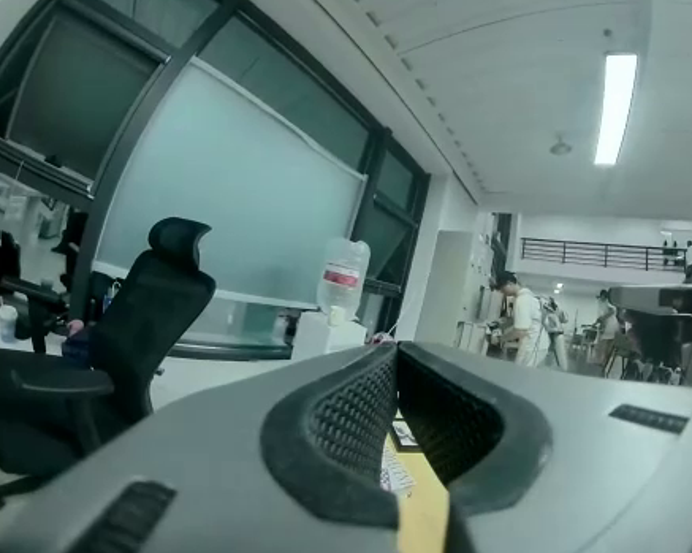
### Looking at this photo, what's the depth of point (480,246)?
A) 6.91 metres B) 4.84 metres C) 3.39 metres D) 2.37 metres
D

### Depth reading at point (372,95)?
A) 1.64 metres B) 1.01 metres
A

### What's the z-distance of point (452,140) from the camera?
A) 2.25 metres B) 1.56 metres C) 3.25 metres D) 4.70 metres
A

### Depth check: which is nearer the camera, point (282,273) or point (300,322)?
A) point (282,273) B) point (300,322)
B

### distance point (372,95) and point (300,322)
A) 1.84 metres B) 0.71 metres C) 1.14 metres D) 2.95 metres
A

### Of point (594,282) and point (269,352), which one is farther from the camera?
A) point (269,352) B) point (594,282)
B

